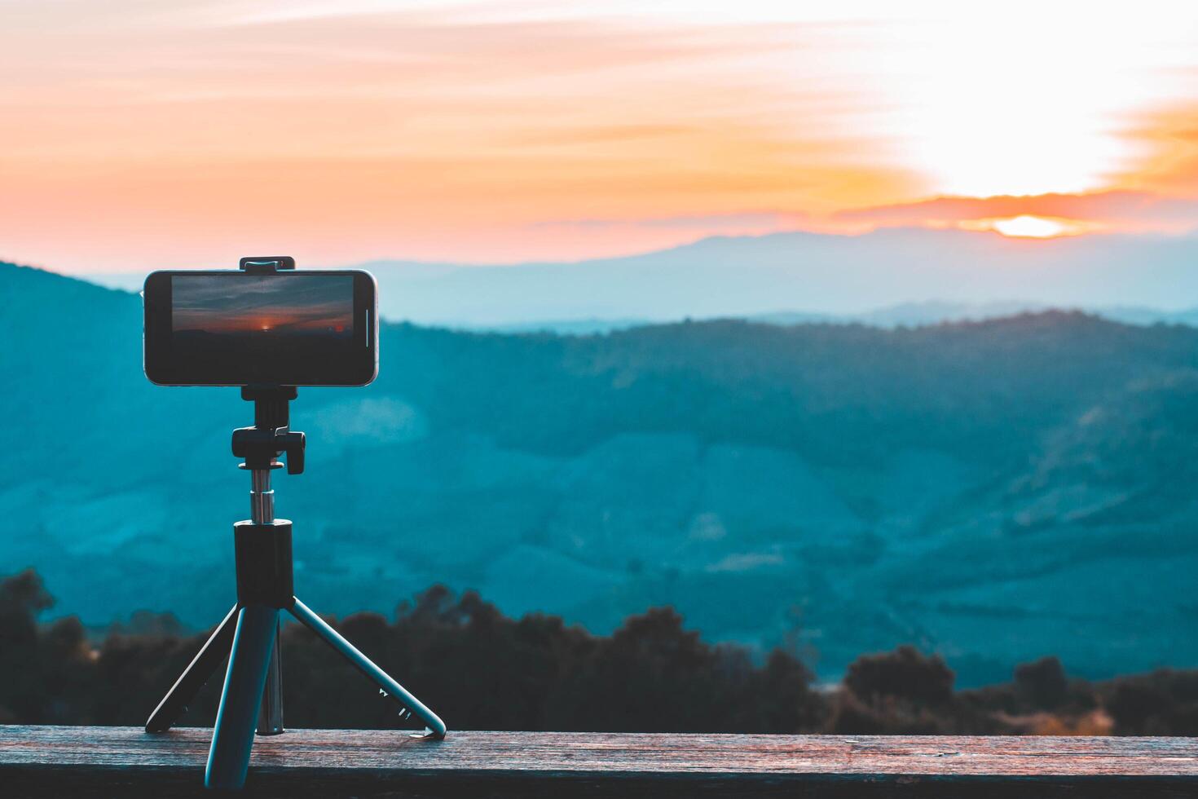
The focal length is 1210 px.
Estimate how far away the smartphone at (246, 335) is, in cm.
202.3
